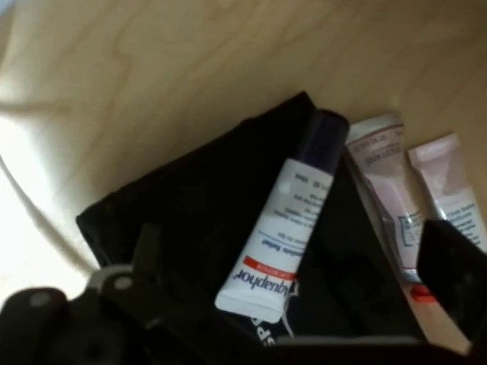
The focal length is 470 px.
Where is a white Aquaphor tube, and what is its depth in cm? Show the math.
Location: (278, 236)
Opposite edges: (244, 315), (343, 118)
Apparent span = √((343 − 244)² + (315 − 118)²) = 220 px
Real span ≈ 8.5 cm
Depth = focal length × real span / apparent span = 470 × 8.5 / 220 = 18.2 cm
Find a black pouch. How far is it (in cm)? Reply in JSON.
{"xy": [205, 171], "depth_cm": 18.1}
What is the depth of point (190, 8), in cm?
18.2
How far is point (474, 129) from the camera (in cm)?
20.2
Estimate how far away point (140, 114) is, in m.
0.183
